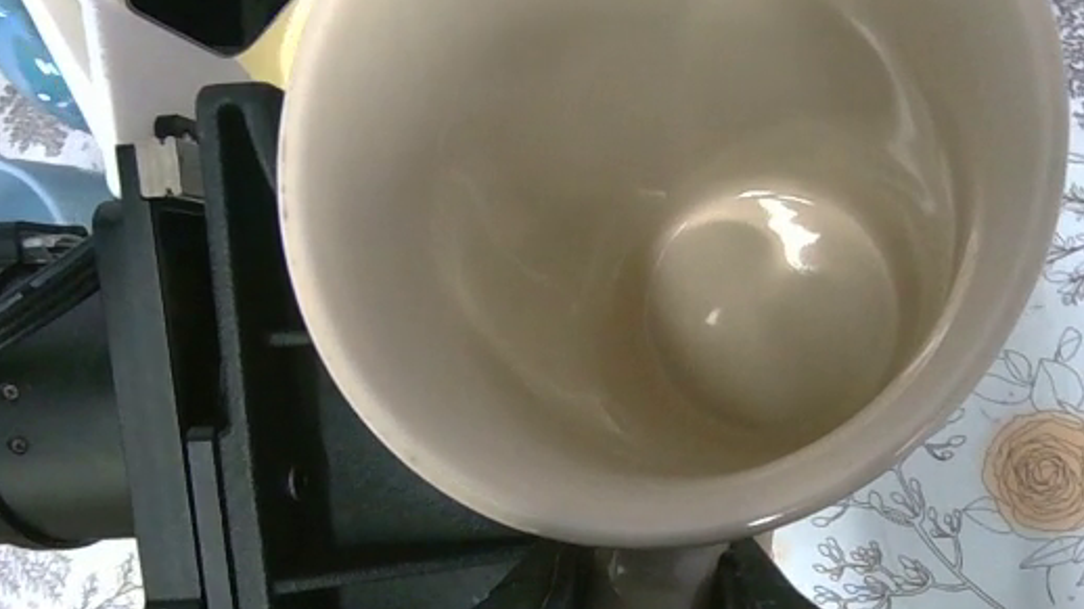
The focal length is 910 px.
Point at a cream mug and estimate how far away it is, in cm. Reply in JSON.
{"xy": [679, 132], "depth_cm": 14.6}
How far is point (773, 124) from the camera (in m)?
0.14
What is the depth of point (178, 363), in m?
0.14
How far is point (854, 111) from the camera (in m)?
0.13
